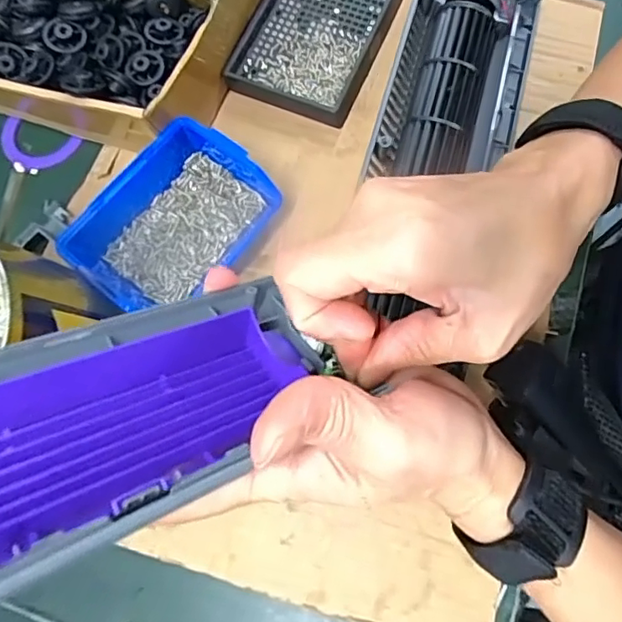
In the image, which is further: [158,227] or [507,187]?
[158,227]

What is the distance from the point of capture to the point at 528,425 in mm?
262

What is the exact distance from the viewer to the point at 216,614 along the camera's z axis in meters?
0.354

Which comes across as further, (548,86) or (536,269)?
(548,86)

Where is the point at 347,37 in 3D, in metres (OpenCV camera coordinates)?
(0.026, -0.200, 0.376)

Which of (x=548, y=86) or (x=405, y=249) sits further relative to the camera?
(x=548, y=86)

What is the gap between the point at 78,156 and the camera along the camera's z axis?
41.6 centimetres

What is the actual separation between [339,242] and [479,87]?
0.663 ft

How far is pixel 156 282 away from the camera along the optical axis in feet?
1.222

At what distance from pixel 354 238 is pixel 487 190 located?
0.188 feet

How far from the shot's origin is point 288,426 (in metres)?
0.174

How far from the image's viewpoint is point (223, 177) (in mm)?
372

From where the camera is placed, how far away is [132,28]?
1.193 feet

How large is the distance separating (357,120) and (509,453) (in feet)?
0.815

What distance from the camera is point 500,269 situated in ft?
0.622

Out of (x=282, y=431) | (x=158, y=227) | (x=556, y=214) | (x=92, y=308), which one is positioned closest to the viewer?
(x=282, y=431)

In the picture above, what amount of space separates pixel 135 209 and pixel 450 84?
22.2cm

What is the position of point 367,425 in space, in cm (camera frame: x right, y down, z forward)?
(2.0, 3.5, 19.3)

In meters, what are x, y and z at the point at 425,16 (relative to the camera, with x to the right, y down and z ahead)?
(0.078, -0.204, 0.345)

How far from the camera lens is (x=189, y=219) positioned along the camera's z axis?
1.245 feet

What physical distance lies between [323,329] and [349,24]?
0.927ft

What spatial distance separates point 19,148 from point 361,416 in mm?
355

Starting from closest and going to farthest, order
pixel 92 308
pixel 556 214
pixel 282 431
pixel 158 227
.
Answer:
pixel 282 431 < pixel 556 214 < pixel 92 308 < pixel 158 227
